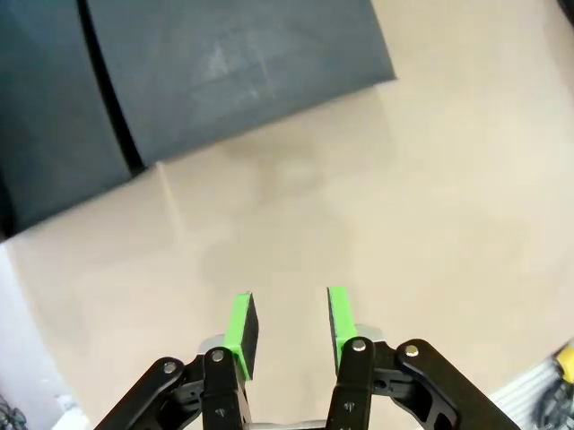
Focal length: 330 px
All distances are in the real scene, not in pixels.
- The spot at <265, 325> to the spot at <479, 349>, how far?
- ~263 mm
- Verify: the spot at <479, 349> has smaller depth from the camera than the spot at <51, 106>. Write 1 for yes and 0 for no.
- 0
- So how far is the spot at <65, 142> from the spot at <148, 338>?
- Straight line: 217 mm.
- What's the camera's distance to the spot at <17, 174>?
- That's 220 mm.
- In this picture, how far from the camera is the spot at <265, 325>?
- Maybe 317 mm.
